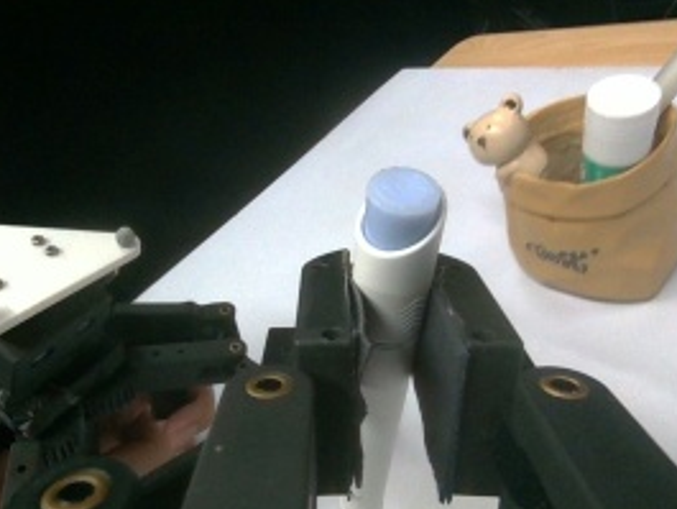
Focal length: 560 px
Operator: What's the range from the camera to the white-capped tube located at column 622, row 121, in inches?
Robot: Looks like 8.2 inches.
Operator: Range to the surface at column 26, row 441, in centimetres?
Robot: It's 18.1 centimetres away.
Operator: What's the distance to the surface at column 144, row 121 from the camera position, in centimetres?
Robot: It's about 97.7 centimetres away.
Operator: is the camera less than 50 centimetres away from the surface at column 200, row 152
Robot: No
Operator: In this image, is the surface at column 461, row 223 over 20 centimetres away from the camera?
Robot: Yes
